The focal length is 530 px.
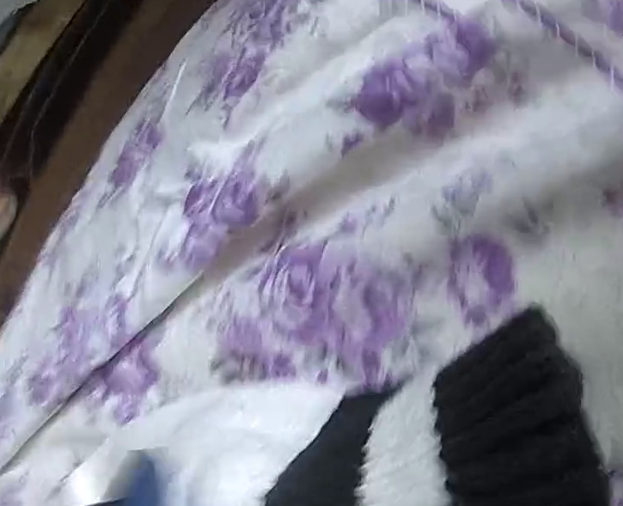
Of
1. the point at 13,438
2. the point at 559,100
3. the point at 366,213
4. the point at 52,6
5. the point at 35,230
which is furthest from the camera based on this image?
the point at 35,230

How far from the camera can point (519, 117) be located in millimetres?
109

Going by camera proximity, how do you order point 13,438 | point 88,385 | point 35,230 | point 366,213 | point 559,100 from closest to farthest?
point 559,100
point 366,213
point 88,385
point 13,438
point 35,230

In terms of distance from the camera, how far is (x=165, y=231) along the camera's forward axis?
6.93 inches

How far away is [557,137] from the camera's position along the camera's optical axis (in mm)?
102

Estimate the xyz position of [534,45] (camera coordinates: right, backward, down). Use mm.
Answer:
(52, -110, -50)

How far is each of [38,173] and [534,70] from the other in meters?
0.451

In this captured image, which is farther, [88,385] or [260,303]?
[88,385]

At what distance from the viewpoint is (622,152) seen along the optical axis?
9.2 cm

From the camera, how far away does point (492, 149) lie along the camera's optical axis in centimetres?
11.2

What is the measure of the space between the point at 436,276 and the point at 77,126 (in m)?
0.418

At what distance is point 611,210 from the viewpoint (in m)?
0.094

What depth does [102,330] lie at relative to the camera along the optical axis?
188mm

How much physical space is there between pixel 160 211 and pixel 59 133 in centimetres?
32.6

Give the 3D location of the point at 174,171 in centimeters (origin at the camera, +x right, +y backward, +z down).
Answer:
(-4.8, -18.1, -2.9)

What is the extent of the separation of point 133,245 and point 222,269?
4.9 centimetres

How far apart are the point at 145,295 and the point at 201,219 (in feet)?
0.114

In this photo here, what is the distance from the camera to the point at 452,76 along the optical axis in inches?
4.83

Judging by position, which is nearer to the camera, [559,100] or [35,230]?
[559,100]

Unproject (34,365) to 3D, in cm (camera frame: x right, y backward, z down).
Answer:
(-12.8, -21.6, 4.9)

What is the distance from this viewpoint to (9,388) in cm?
23.1

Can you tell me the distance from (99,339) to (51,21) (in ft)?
1.149

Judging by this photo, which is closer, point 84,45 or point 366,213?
point 366,213
